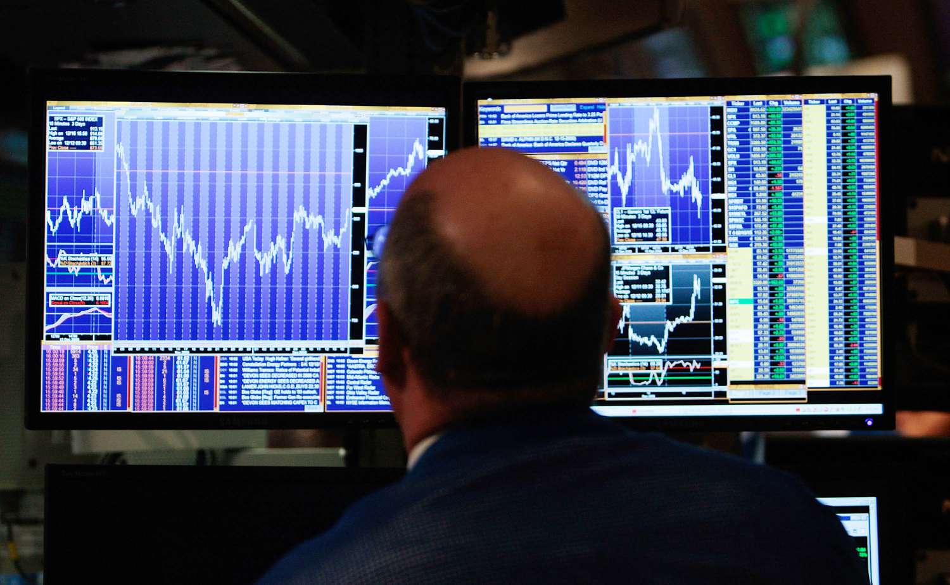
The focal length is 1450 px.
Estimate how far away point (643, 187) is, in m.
1.439
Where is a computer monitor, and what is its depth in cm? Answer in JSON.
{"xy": [216, 241], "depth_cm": 142.6}
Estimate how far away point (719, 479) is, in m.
0.991
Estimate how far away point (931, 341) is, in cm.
170.1
